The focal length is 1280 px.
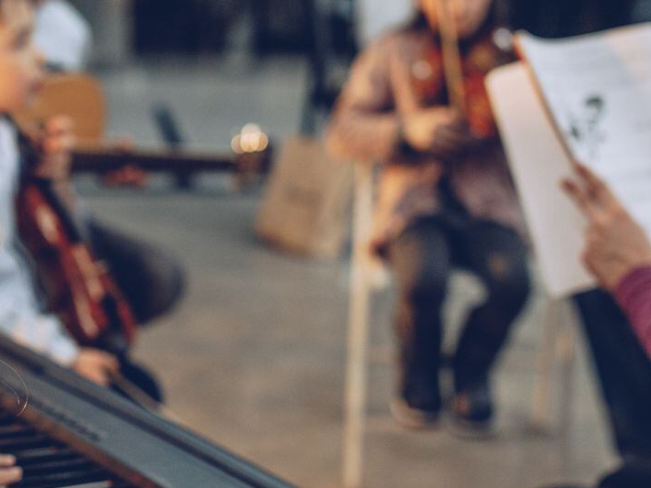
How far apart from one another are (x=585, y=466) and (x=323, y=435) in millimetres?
648

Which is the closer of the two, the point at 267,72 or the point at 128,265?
the point at 128,265

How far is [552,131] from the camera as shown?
169 centimetres

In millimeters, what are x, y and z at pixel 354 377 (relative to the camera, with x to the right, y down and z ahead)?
(65, 307, 2966)

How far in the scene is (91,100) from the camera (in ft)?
12.1

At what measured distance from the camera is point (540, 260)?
171 cm

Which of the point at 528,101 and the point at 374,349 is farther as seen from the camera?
the point at 374,349

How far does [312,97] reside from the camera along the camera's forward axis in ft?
16.7

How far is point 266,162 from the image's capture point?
14.5 feet

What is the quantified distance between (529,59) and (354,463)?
60.0 inches

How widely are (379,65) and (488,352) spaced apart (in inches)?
30.4

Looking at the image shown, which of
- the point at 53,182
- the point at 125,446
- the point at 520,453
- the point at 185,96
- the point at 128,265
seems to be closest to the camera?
the point at 125,446

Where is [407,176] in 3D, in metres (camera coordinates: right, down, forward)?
(0.20, -0.17, 3.24)

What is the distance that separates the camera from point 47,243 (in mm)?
2238

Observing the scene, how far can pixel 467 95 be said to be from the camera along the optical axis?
3.03 m

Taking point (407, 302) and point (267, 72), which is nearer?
point (407, 302)

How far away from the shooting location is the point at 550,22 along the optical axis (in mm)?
6438

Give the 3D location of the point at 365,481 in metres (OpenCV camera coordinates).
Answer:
(0.09, 0.56, 3.07)

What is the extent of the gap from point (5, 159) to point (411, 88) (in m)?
1.29

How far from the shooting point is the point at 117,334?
230 cm

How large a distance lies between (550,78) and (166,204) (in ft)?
14.2

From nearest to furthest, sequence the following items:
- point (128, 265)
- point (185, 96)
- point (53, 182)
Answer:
point (53, 182) → point (128, 265) → point (185, 96)

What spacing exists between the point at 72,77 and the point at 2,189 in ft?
5.04
